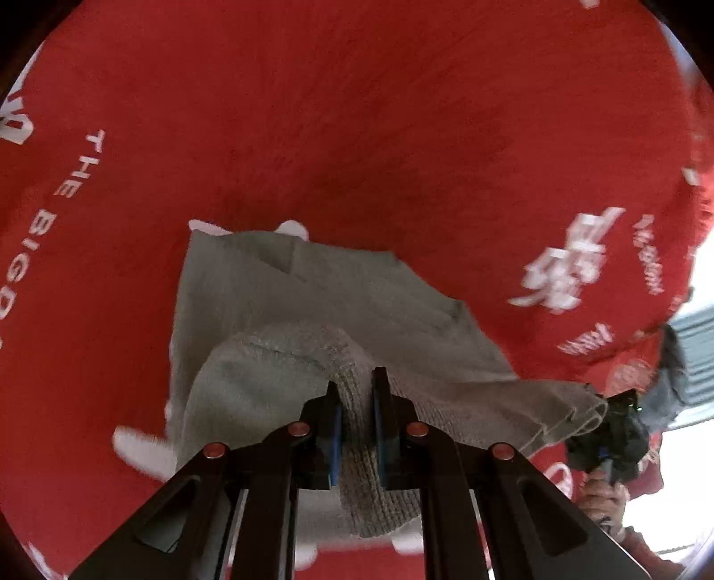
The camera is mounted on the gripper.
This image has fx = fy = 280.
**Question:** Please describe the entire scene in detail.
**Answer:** A grey garment or piece of fabric lies partly folded on a red surface printed with white lettering and shapes. A black two-jawed gripper reaches in from the bottom of the view and is positioned over the fabric. At the right, a hand is visible near another dark device beside the far end of the fabric.

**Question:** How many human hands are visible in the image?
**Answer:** One hand.

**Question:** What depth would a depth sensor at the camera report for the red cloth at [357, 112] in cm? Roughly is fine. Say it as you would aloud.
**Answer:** fifteen centimetres

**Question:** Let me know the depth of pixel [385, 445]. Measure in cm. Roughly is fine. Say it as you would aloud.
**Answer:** seven centimetres

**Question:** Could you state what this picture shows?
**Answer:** The picture shows a black gripper handling a grey piece of fabric on a red surface with white printed designs, while a hand and another dark device appear at the right.

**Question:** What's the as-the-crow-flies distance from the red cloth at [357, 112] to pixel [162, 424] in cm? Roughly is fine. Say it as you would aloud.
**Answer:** twenty-six centimetres

